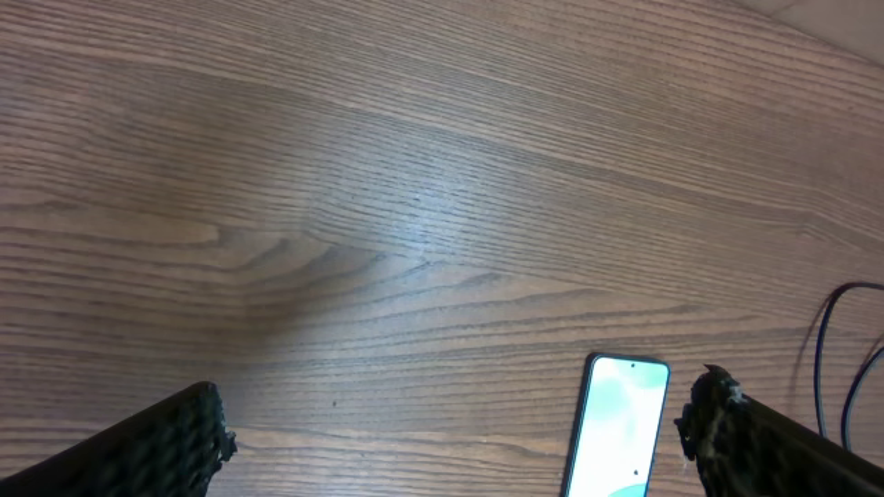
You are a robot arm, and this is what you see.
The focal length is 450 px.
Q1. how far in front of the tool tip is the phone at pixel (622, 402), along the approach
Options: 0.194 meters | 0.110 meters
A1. 0.194 meters

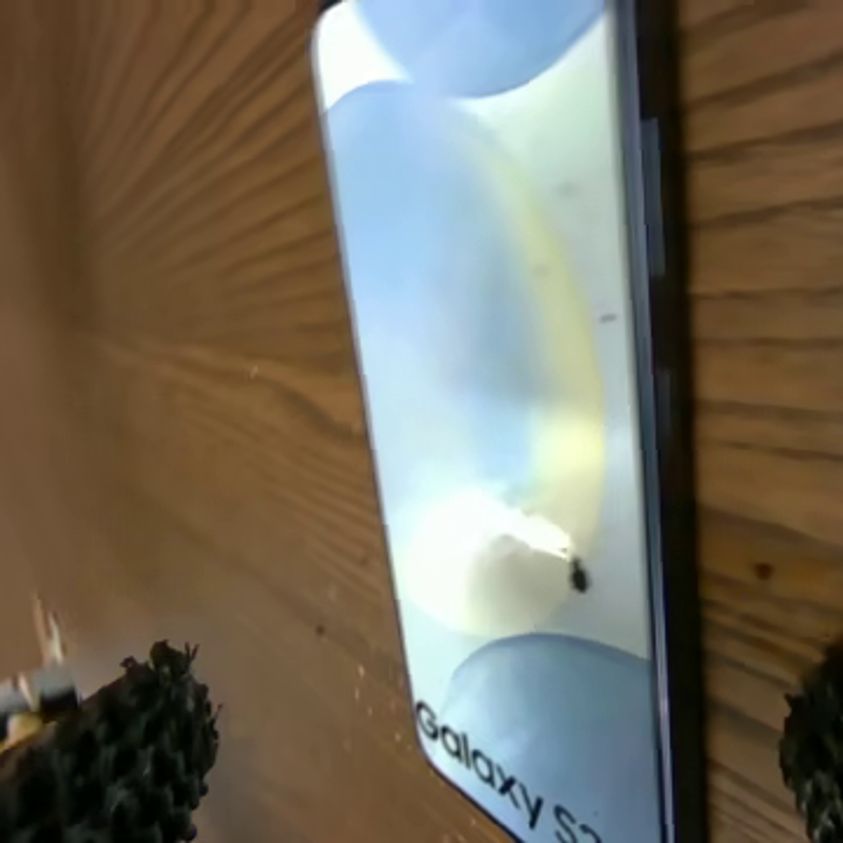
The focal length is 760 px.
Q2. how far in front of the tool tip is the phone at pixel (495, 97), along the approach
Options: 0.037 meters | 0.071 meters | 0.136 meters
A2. 0.037 meters

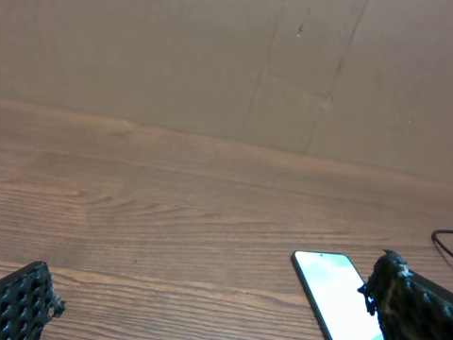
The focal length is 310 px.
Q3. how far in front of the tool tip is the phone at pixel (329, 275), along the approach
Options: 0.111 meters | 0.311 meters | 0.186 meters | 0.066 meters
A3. 0.186 meters

